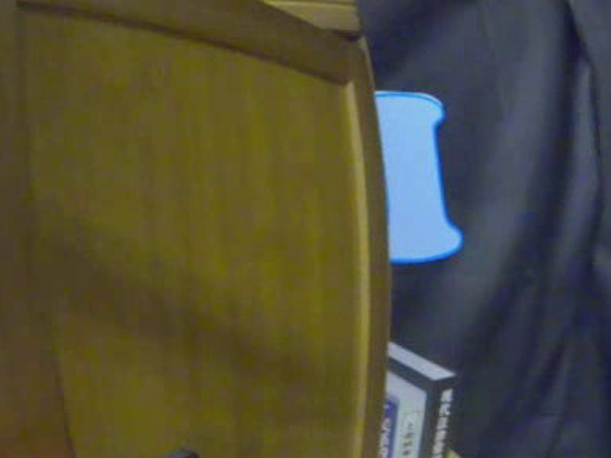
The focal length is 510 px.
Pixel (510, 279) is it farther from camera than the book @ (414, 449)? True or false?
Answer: true
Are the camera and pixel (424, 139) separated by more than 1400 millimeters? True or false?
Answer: false
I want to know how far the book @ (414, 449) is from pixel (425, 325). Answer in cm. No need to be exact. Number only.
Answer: 28
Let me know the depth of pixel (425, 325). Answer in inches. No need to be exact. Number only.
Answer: 30
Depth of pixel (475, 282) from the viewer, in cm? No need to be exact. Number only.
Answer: 77
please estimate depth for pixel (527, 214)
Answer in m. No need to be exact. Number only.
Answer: 0.80
